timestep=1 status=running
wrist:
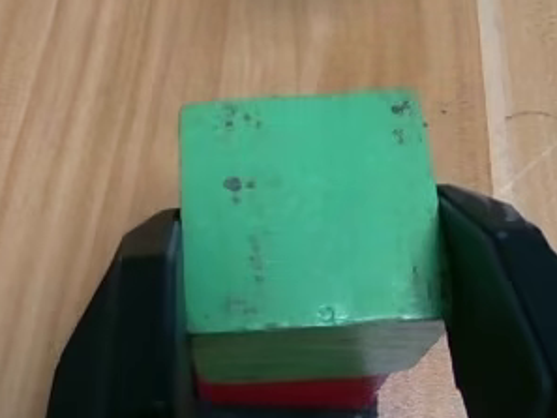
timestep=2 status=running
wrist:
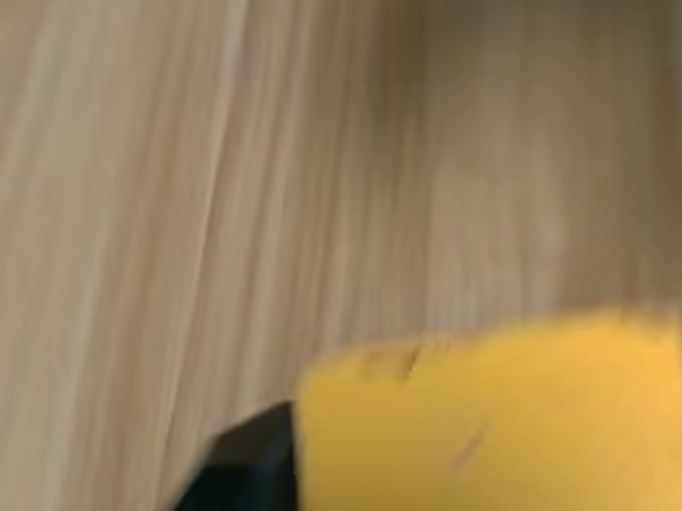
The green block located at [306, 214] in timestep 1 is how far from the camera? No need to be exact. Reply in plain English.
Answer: About 11 centimetres.
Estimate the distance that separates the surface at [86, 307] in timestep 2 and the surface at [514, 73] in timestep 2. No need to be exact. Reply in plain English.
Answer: They're about 12 centimetres apart.
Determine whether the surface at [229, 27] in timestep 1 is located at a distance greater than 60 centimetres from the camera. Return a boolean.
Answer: False
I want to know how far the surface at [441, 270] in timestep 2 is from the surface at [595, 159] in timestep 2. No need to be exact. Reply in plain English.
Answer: About 5 centimetres.
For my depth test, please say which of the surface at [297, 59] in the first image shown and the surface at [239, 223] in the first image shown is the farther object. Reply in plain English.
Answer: The surface at [297, 59] in the first image shown is more distant.
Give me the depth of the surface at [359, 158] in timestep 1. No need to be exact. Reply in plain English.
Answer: The surface at [359, 158] in timestep 1 sits about 12 centimetres away.
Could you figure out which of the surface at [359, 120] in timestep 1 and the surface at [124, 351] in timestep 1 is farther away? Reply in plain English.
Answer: The surface at [359, 120] in timestep 1 is the farther one.
